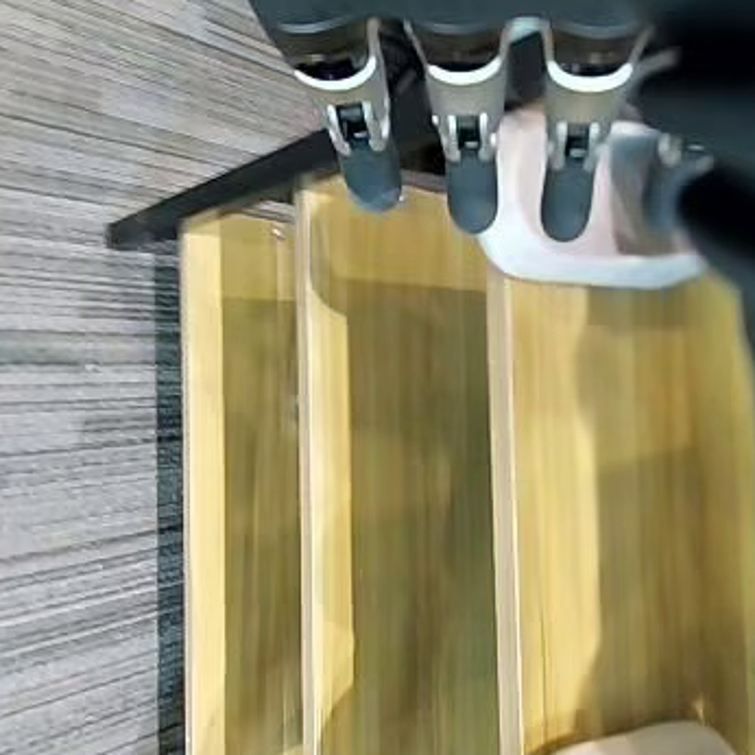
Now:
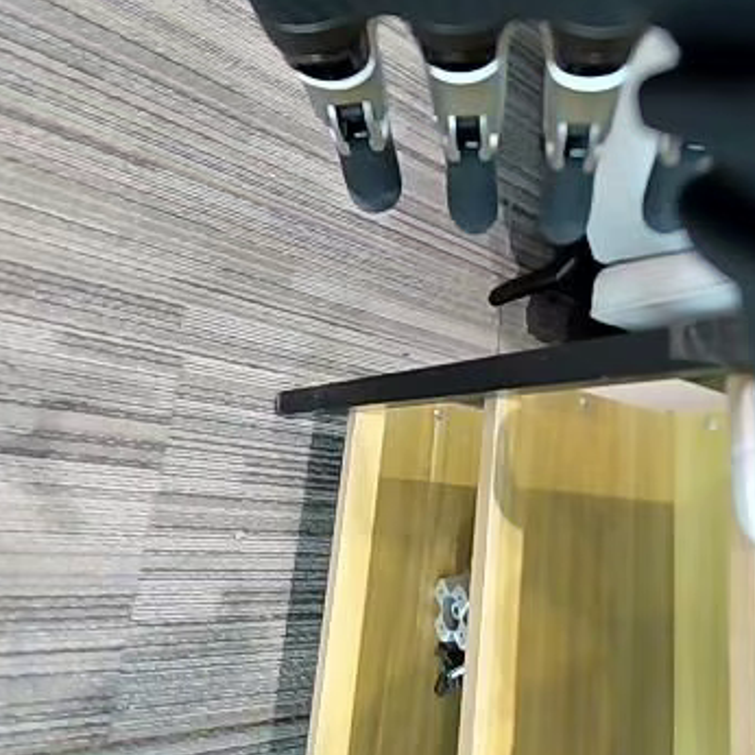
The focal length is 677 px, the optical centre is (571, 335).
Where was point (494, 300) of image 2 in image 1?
hidden
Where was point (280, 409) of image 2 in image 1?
[113, 242]
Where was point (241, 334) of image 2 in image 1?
[51, 164]
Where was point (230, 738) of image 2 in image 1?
[114, 548]
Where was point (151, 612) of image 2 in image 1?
[7, 443]
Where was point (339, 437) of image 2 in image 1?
[184, 269]
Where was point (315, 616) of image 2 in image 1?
[186, 438]
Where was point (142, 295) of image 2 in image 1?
out of view
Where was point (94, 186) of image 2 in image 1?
out of view
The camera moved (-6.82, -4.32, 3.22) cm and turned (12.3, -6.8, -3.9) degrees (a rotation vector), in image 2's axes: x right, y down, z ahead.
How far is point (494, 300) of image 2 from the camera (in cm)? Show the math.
Same point in image 1: hidden, so can't triangulate
Estimated depth: about 85.8 cm
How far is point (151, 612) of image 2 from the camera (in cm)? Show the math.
Same point in image 1: (7, 443)
Lens distortion: small
With the camera's turn undone = (7, 443) rotated by (-12.3, 6.8, 3.9) degrees = (97, 547)
Parallax in y = 547 - 612 = -65 px
Pixels from centre = 547 - 335 = 212 px
Depth = (focal length * move down - pixels from centre * move ahead) / parallax = (677 * (-4.32) - 212 * 3.22) / (-65) = (-2924.64 - 682.64) / (-65) = -3607.28 / (-65) = 55.5 cm
